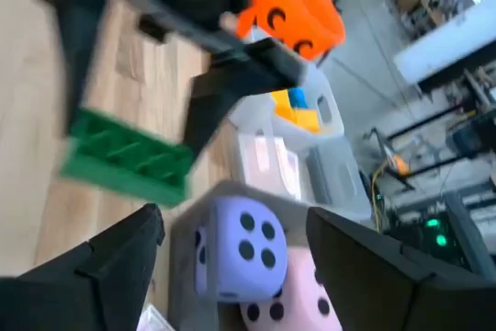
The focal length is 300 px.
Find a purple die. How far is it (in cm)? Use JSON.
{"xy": [252, 249], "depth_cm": 25.1}
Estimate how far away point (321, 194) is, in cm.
49.2
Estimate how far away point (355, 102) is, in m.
3.293
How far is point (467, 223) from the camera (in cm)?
226.2
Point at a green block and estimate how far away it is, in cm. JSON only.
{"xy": [120, 160], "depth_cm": 14.7}
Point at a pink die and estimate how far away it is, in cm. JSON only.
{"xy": [298, 311], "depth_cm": 25.9}
